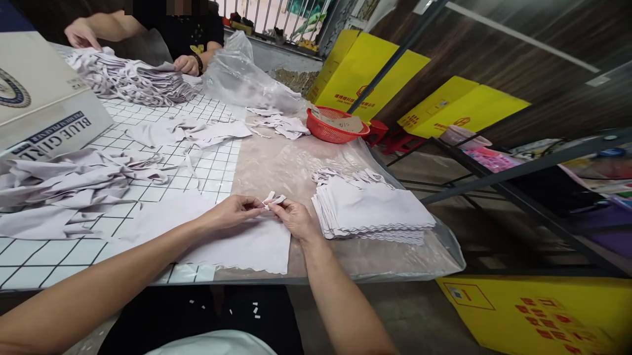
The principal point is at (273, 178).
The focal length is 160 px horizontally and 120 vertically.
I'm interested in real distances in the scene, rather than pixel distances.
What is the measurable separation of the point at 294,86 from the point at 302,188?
187.9cm

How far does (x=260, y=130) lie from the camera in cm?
65.0

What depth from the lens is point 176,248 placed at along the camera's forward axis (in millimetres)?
238

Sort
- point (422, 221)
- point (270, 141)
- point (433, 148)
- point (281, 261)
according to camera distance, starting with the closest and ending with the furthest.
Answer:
point (281, 261)
point (422, 221)
point (270, 141)
point (433, 148)

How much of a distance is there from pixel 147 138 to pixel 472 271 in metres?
2.083

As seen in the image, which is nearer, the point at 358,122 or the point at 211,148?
the point at 211,148

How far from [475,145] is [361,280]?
1.730m

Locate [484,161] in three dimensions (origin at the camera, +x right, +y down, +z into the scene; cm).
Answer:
(145.1, -15.5, 107.8)

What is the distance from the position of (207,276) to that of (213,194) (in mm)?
208

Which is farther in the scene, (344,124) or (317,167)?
(344,124)

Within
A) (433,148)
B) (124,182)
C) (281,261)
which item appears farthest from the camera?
(433,148)

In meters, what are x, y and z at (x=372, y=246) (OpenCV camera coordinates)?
(0.246, 0.225, 0.390)

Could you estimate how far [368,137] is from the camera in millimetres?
2194

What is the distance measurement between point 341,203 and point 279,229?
0.548ft

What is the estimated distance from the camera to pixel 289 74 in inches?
64.87

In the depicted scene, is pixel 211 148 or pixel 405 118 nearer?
pixel 211 148

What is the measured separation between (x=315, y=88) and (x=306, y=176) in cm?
162.6

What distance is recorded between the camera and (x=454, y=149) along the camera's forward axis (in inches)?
47.33

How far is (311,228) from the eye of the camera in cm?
29.5

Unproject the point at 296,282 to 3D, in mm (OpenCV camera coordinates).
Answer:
(44, 262, 296)

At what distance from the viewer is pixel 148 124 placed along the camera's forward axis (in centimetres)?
48.9

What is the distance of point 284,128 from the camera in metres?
0.665

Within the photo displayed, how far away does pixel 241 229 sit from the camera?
0.321m
